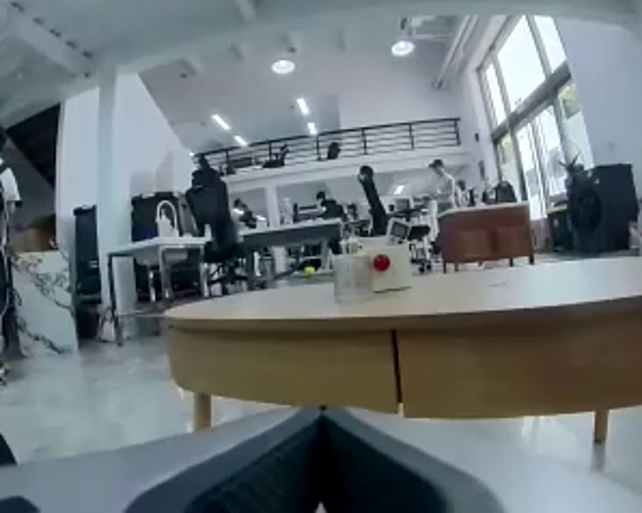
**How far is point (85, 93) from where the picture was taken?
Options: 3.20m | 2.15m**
3.20m

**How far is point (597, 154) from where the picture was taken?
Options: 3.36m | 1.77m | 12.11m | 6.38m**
3.36m

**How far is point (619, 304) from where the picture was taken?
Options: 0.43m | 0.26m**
0.26m

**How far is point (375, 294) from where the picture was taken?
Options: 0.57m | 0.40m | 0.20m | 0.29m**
0.57m

